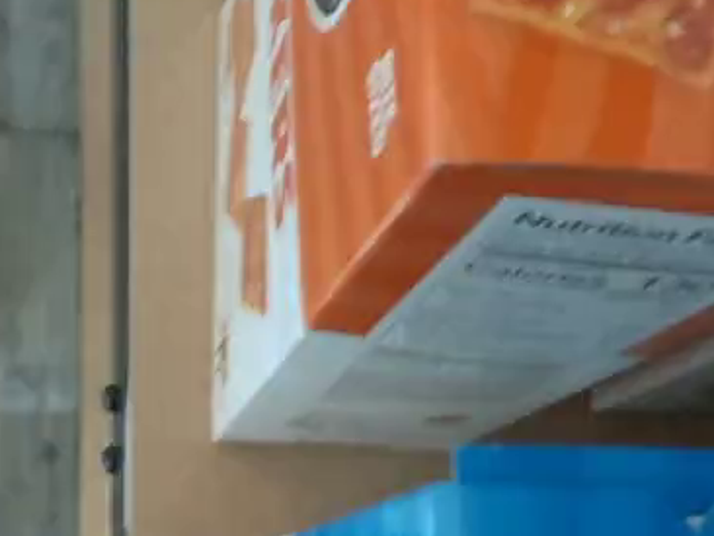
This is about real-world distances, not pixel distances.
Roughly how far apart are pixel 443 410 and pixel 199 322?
0.094 metres

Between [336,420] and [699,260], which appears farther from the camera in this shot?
[336,420]

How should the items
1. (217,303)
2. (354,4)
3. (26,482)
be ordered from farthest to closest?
(26,482) → (217,303) → (354,4)

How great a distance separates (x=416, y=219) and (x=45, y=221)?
3.150ft

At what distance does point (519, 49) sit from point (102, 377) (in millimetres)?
880

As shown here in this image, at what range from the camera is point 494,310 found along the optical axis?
196 mm

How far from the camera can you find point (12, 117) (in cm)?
109.3

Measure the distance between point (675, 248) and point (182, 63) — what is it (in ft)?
0.758

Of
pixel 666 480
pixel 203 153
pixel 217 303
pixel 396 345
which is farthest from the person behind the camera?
pixel 203 153

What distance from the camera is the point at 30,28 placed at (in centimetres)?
112.3

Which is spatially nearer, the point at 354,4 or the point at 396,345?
the point at 354,4

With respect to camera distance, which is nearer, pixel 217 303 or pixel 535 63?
pixel 535 63

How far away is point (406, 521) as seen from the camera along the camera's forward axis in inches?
5.33

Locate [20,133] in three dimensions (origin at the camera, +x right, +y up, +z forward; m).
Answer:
(-0.308, 0.122, 1.090)

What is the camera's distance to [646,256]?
0.170 m

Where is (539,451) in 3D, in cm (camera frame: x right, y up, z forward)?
(2.0, -2.0, 12.8)

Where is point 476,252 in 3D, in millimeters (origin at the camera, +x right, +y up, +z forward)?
(17, 2, 169)

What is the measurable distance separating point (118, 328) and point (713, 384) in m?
0.188

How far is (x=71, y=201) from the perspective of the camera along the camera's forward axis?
108.3cm

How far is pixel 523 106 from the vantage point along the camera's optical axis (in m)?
0.143

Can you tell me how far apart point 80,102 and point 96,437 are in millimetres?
332

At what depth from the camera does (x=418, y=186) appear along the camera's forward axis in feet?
0.484

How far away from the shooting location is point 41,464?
3.301 ft
